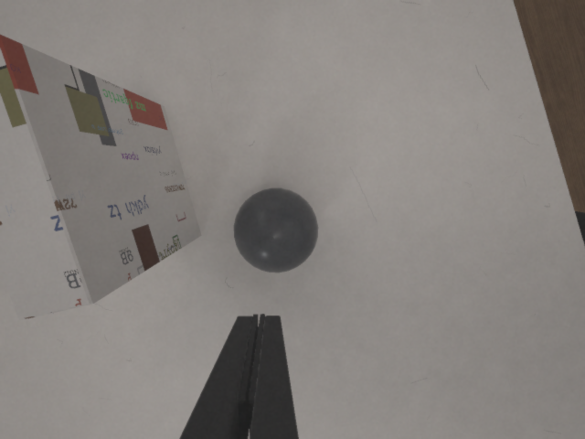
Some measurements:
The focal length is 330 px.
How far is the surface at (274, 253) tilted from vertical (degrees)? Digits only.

70

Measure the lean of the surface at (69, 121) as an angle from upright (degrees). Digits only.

0

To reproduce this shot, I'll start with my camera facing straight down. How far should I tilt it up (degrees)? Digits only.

9

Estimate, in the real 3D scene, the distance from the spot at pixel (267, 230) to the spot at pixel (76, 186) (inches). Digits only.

3.8

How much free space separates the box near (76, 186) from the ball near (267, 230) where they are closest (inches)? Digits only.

1.3

